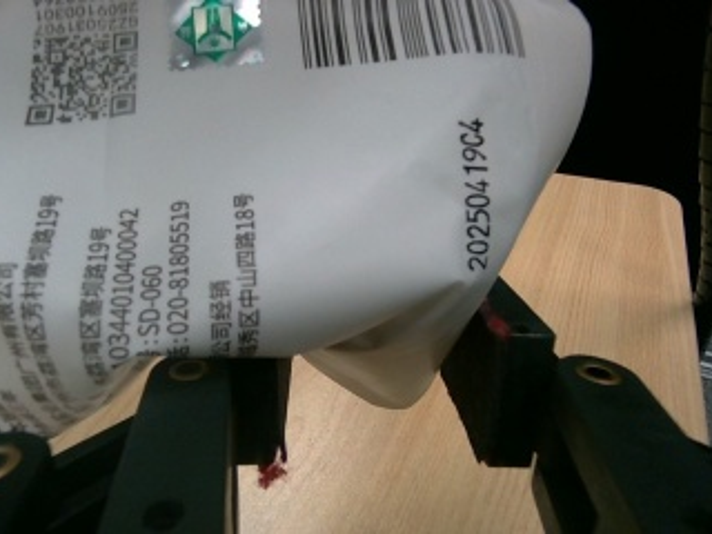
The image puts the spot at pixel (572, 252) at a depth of 28 cm.
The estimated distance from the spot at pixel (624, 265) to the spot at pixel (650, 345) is 6 cm.
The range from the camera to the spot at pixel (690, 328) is 23 cm.
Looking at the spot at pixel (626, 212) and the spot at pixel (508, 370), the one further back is the spot at pixel (626, 212).
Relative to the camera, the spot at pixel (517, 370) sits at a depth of 7 cm.
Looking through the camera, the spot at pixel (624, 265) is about 27 cm away.
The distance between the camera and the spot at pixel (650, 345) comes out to 22 cm.
